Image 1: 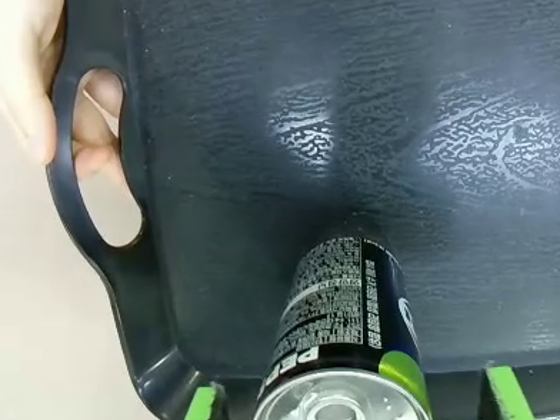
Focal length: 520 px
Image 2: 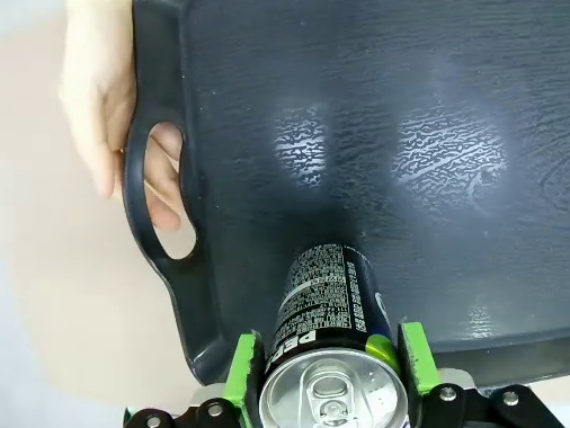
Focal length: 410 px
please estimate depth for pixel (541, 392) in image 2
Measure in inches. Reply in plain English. The z-distance from the camera to pixel (541, 392) in image 2 is 18.7 in.
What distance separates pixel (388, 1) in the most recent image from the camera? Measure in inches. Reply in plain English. Pixel (388, 1) in the most recent image is at a depth of 8.4 in.
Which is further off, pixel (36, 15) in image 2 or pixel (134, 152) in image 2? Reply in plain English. Between pixel (134, 152) in image 2 and pixel (36, 15) in image 2, the one that lies farther from the camera is pixel (36, 15) in image 2.
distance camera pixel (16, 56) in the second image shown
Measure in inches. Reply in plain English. Pixel (16, 56) in the second image shown lies at roughly 16.9 in from the camera.
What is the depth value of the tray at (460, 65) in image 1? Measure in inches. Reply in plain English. From where the picture was taken, the tray at (460, 65) in image 1 is about 8.5 in away.
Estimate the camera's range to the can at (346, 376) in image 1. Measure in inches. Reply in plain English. The can at (346, 376) in image 1 appears at a camera distance of 4.8 in.
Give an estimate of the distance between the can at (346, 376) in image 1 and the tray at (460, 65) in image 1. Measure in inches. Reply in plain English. The Euclidean distance from the can at (346, 376) in image 1 to the tray at (460, 65) in image 1 measures 6.2 in.
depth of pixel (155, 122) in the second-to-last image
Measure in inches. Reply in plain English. From the lens, pixel (155, 122) in the second-to-last image is about 9.7 in away.
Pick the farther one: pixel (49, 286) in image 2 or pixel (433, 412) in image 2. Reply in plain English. Of pixel (49, 286) in image 2 and pixel (433, 412) in image 2, the one with the larger depth is pixel (49, 286) in image 2.
